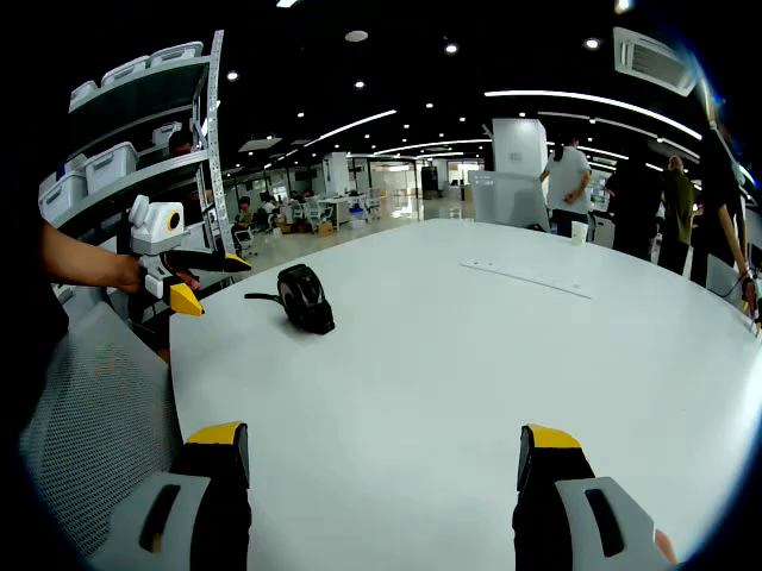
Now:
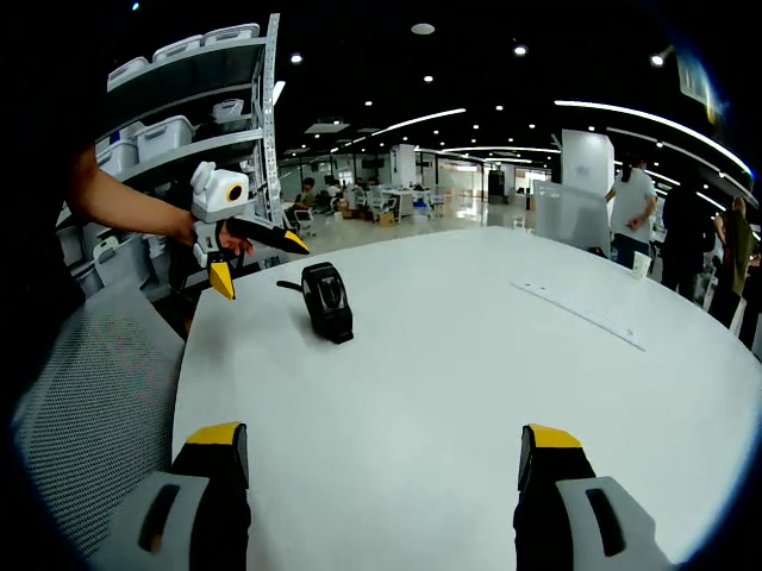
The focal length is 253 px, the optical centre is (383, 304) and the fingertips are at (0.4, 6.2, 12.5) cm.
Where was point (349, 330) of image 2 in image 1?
[331, 321]
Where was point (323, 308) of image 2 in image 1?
[305, 304]
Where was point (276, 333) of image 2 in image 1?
[259, 336]
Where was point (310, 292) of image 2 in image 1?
[289, 292]
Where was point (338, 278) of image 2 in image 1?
[314, 276]
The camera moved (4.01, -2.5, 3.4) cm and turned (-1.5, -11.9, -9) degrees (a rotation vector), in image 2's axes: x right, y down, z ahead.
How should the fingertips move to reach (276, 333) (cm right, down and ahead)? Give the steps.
In image 1: (259, 336)
Lens distortion: too large to triangulate
Depth by eye ≈ 33.3 cm
Right of the camera ≈ -15.1 cm
Down from the camera ≈ 4.1 cm
Offset = (right, down, depth) − fingertips = (-15.1, 4.1, 33.3) − (0.4, 6.2, 12.5) = (-15.5, -2.1, 20.8) cm
Between the fingers? no
